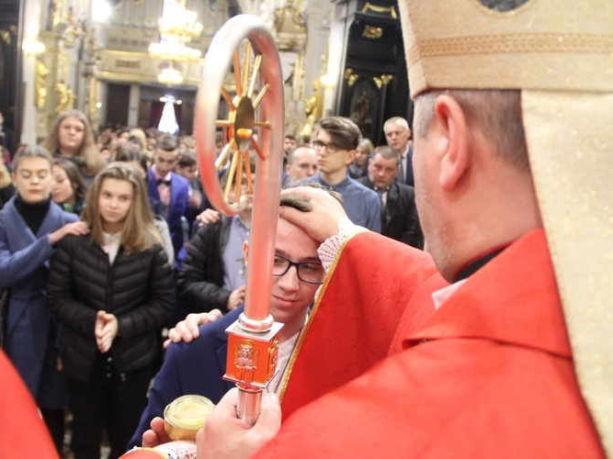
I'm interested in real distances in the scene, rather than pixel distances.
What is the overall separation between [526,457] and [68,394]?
311cm

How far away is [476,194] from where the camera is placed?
35.8 inches

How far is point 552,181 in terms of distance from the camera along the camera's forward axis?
81 centimetres

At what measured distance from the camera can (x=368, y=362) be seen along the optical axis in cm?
163

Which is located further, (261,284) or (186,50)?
(186,50)

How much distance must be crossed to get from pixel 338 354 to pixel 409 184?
4780 mm

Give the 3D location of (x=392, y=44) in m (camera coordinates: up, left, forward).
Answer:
(3.54, -1.65, 11.88)

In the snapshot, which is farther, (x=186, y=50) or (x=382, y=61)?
(x=186, y=50)

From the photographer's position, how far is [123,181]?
11.0ft

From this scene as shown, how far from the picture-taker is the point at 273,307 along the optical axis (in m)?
2.03

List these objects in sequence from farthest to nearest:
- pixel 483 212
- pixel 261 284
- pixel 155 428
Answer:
1. pixel 155 428
2. pixel 261 284
3. pixel 483 212

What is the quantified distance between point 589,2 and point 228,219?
2.83 m

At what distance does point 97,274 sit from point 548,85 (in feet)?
9.05

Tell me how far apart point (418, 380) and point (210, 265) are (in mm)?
2826

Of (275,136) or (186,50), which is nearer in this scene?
(275,136)

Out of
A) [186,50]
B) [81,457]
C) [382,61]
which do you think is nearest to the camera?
[81,457]

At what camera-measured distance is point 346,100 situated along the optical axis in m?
12.0

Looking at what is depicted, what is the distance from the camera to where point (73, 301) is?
10.4 feet

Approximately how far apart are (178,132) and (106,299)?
1030 inches

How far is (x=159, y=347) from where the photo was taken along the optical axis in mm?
3749

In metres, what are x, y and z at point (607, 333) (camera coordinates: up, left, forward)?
(-0.13, -0.37, 0.76)

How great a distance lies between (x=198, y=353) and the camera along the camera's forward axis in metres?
2.07

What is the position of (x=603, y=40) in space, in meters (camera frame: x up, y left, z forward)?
(0.26, -0.40, 0.84)
